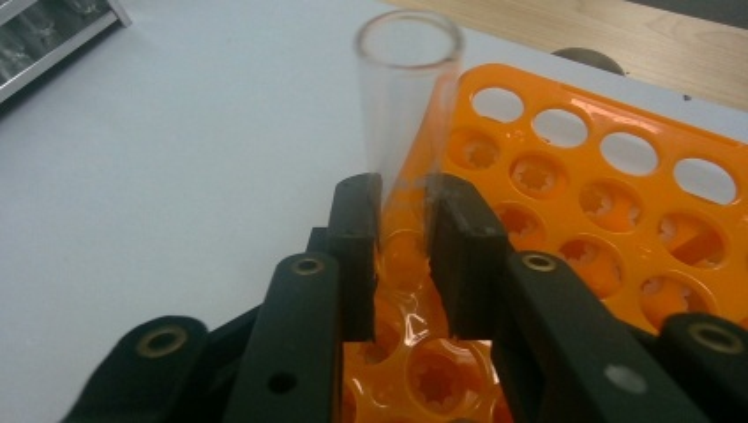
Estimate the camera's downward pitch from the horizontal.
Roughly 62°.
